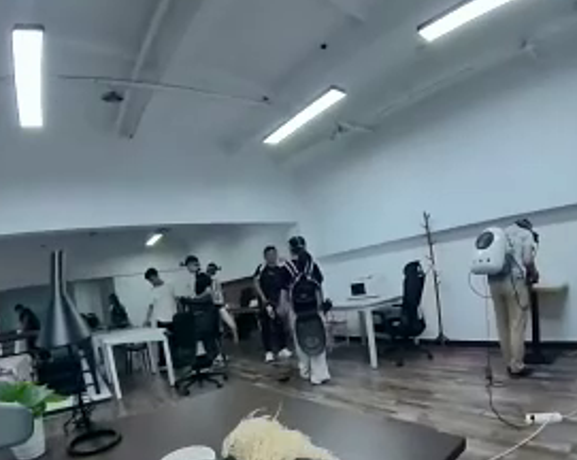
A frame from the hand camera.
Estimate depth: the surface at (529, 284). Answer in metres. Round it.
2.5 m
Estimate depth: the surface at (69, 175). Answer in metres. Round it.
3.5 m
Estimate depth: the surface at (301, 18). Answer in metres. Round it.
2.8 m
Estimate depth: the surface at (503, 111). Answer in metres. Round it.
3.1 m
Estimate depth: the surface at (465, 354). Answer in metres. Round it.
3.1 m
